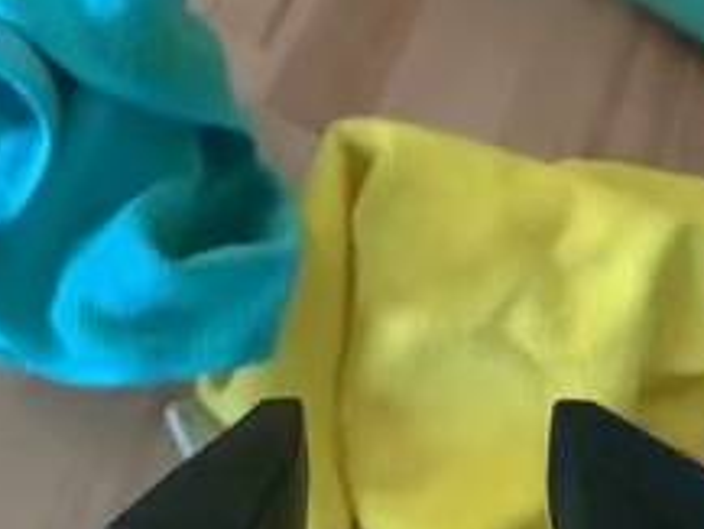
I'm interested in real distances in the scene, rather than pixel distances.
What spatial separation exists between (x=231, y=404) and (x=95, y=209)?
0.237 ft

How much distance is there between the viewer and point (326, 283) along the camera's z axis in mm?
326

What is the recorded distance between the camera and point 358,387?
1.093ft

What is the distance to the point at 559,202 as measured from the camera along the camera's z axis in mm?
334

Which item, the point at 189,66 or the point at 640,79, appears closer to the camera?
the point at 189,66

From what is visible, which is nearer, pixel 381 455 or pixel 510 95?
pixel 381 455

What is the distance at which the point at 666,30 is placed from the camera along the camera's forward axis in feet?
1.42

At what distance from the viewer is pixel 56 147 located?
0.898 ft

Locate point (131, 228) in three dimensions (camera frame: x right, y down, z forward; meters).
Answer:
(-0.057, -0.009, 0.273)

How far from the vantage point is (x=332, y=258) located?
12.83 inches

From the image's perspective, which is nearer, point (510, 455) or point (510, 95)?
point (510, 455)

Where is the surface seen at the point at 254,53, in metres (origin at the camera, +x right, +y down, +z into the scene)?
(-0.035, -0.075, 0.377)

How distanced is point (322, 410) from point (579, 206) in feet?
0.34

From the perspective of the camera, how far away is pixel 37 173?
269mm

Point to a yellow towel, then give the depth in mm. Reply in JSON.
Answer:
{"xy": [549, 313], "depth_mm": 331}

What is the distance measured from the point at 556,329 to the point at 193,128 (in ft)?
0.42

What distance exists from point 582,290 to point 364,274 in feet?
0.23

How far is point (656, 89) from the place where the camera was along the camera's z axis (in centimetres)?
42.2
